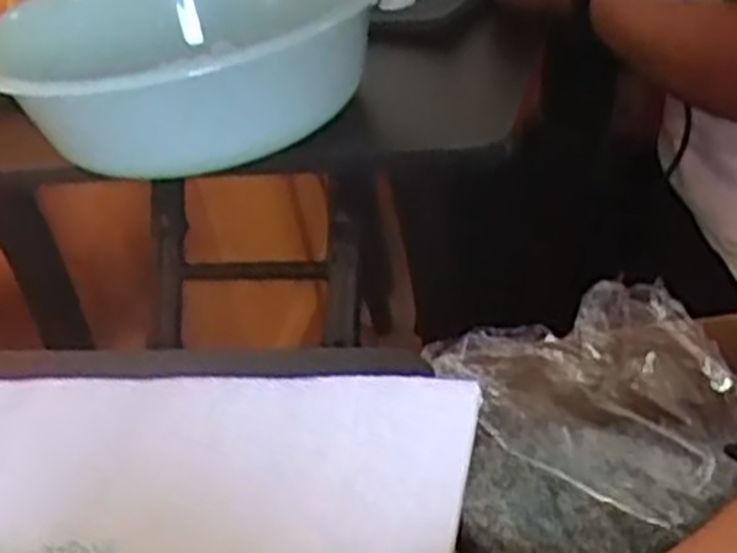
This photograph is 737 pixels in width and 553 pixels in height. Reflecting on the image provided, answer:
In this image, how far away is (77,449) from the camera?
1.479ft

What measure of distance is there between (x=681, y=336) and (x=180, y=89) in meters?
0.374

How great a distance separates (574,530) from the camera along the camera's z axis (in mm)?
655

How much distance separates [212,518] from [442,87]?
0.605 m

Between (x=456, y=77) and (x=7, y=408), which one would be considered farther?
(x=456, y=77)

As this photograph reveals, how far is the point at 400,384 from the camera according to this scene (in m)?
0.430

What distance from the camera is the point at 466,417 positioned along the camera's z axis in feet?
1.362

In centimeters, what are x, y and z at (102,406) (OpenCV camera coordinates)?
(-12.2, 5.9, 47.1)

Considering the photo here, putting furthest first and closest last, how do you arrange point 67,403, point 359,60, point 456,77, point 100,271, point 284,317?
point 284,317, point 100,271, point 456,77, point 359,60, point 67,403

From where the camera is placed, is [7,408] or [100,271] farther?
[100,271]

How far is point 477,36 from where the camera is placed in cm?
88.8

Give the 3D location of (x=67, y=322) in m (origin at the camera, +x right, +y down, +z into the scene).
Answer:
(-0.262, 0.040, 0.894)

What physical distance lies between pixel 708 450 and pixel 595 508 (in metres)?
0.092

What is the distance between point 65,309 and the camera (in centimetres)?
89.1

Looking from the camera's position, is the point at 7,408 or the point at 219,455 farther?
the point at 7,408

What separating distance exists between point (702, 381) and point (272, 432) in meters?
0.364

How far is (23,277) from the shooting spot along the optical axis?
0.856 m

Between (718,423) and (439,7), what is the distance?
418 millimetres

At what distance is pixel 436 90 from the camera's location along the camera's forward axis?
934 millimetres

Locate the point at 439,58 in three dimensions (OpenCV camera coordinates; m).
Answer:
(0.062, -0.190, 0.885)

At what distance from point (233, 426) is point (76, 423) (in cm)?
8.0

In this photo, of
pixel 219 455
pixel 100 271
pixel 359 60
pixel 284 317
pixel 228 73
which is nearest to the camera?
pixel 219 455

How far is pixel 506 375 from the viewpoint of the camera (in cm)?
67.8
